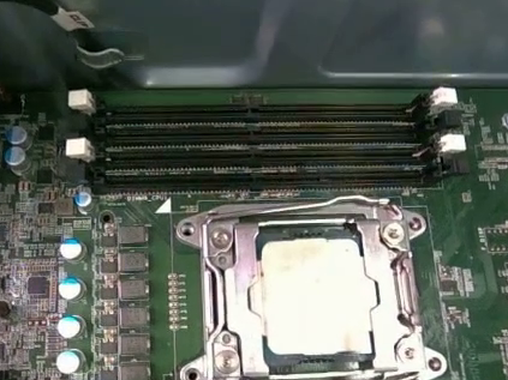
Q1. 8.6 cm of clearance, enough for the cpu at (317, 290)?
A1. yes

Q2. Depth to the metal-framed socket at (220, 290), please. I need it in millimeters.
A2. Around 184 mm.

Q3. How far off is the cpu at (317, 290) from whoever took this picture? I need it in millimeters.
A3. 183 mm from the camera.

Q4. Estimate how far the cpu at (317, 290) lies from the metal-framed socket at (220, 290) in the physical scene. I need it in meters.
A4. About 0.037 m.

